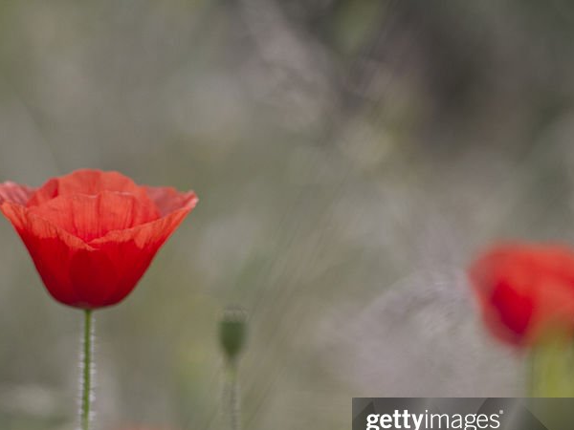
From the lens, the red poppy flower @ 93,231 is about 0.42 m away.
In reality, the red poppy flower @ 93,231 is 0.05 m wide.
